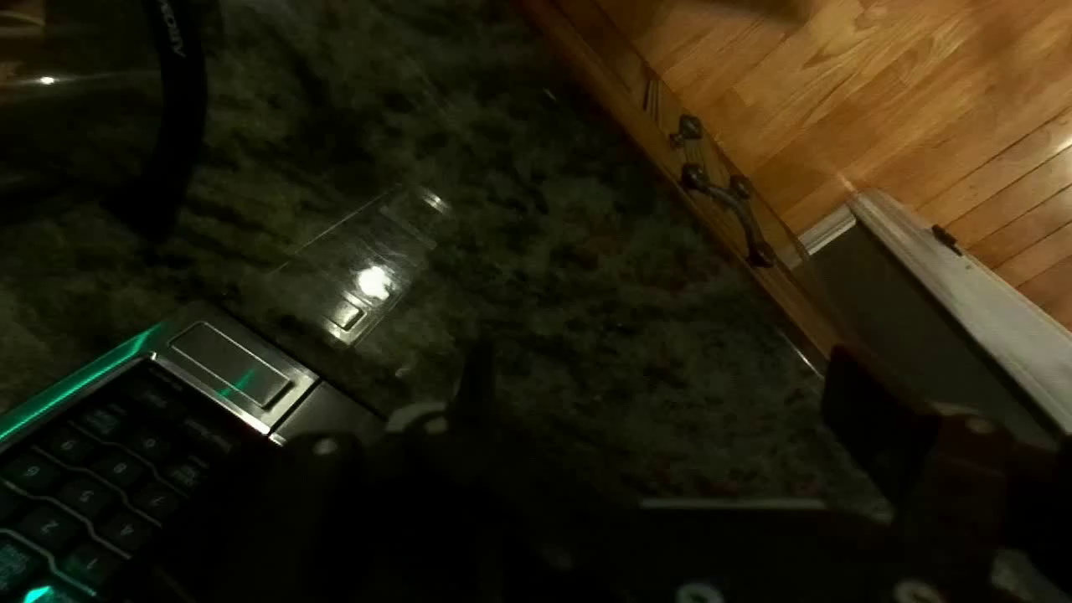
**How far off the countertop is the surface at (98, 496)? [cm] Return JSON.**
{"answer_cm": 14.8}

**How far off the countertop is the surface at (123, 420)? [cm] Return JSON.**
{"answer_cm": 11.3}

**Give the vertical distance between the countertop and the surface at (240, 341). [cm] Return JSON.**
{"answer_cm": 3.0}

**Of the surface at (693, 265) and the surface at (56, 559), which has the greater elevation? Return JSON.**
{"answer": "surface at (56, 559)"}

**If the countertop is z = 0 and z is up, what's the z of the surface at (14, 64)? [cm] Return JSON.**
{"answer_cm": 7.0}

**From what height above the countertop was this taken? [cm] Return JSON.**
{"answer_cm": 31.2}

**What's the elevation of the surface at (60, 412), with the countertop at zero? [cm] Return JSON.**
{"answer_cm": 12.6}

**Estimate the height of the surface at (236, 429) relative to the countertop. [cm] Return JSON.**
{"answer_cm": 8.2}

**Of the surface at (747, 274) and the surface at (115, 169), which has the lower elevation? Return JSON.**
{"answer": "surface at (747, 274)"}

